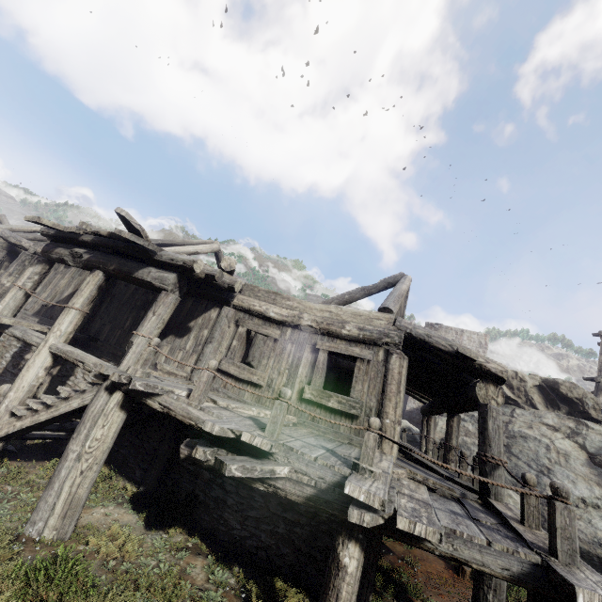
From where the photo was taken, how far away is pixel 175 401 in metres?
5.25

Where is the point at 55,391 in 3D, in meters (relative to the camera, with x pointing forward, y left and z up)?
(8.89, 7.24, -2.68)

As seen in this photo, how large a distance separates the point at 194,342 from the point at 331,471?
550cm

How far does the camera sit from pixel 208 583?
16.6 ft

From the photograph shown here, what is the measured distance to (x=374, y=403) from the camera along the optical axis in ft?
21.5

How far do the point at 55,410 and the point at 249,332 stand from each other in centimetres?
440

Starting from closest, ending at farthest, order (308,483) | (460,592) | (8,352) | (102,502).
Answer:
(308,483) → (102,502) → (460,592) → (8,352)

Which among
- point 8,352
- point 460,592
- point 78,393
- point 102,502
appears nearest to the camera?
point 78,393

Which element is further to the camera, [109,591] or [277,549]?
[277,549]

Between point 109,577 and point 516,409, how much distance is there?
17.6 m

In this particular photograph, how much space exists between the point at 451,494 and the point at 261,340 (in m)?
6.93

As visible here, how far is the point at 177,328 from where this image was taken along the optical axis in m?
8.70

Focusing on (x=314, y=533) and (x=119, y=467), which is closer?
(x=314, y=533)

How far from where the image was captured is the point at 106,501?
251 inches

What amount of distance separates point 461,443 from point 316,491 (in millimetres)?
14561

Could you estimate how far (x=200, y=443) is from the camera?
471 centimetres

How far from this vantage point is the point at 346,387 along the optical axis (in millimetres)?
15680

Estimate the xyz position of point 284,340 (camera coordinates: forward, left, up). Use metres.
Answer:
(7.77, 0.42, -1.03)

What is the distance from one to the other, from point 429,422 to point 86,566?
13.0m

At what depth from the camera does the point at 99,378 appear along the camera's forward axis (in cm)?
576

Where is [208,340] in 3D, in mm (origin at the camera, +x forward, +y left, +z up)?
(8156, 2511, -1058)

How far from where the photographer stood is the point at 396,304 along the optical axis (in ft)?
26.0

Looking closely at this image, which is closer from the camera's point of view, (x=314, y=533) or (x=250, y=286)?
(x=314, y=533)
